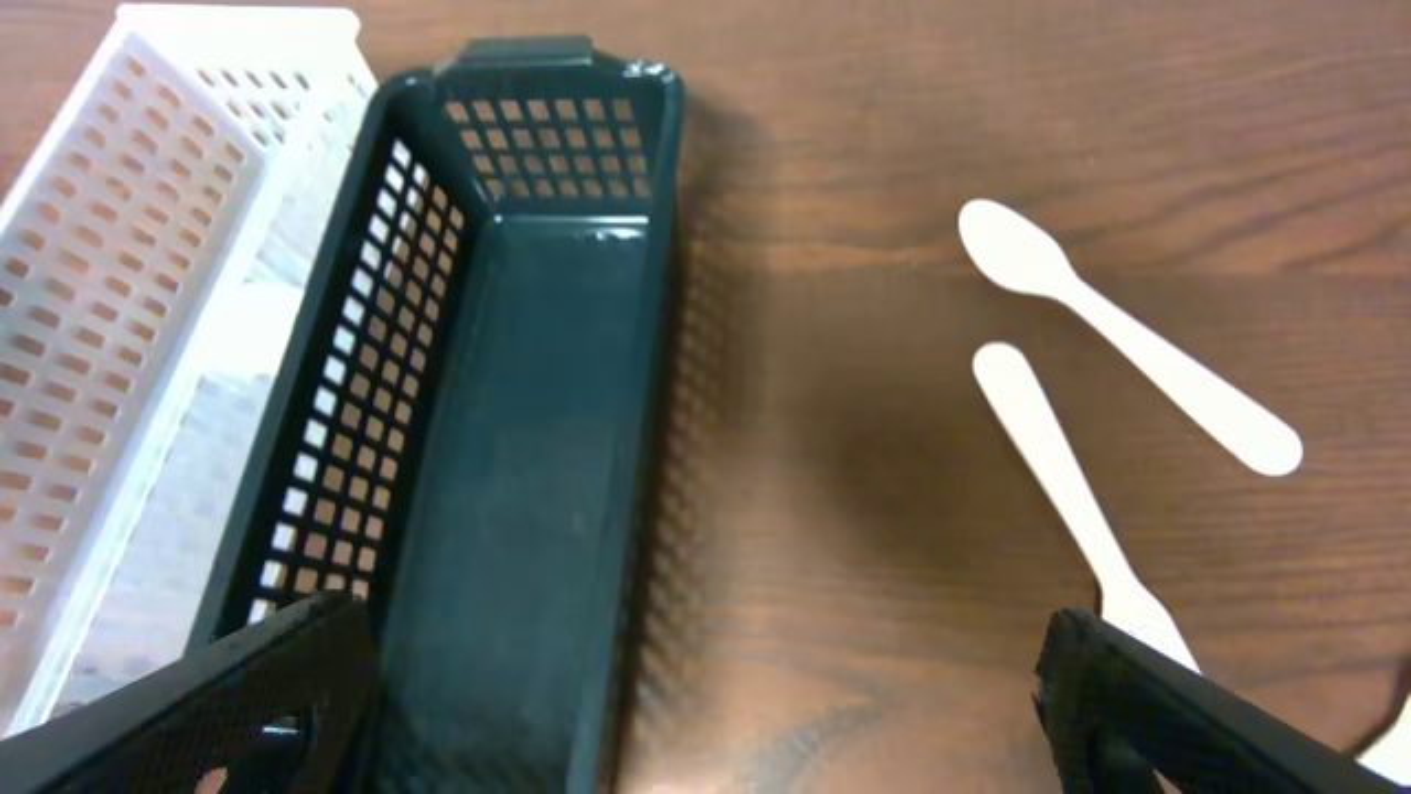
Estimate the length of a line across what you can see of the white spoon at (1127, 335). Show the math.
Actual size ≈ 16.3 cm
Edge pixels: (960, 214), (1299, 460)
Size in the image = √((1299 − 960)² + (460 − 214)²) = 419 px
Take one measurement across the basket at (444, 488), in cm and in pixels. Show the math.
Actual size ≈ 12.9 cm
Edge pixels: (274, 384), (649, 435)
Size in the image = √((649 − 274)² + (435 − 384)²) = 378 px
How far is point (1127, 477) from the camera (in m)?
0.279
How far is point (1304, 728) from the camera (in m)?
0.241
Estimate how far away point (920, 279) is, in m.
0.322
